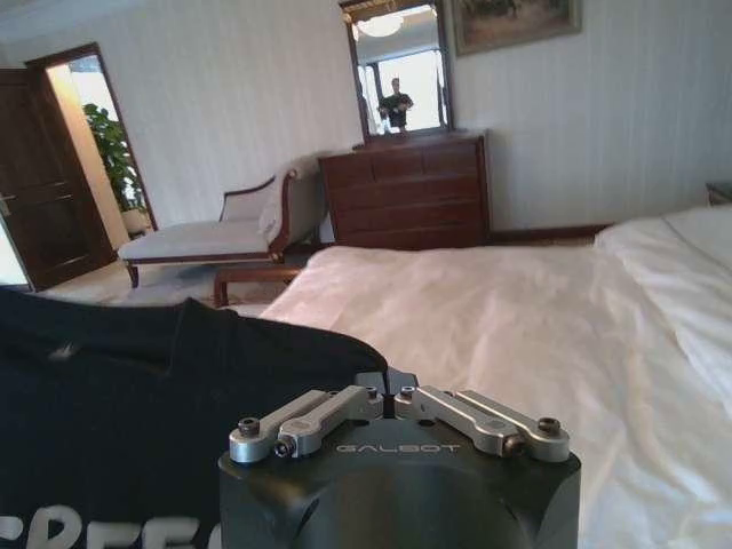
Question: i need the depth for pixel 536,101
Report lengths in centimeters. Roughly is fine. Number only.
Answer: 309

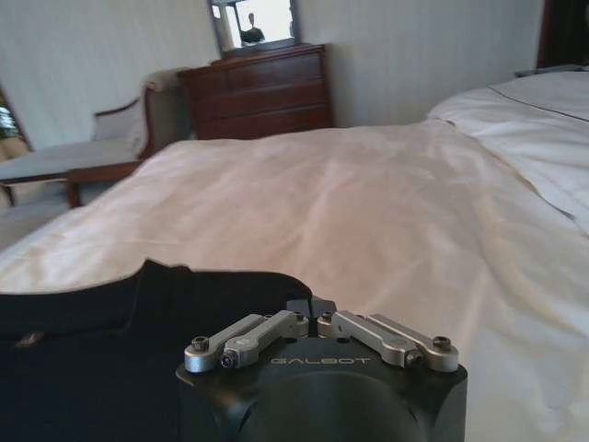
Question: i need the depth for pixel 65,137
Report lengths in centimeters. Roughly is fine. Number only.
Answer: 373

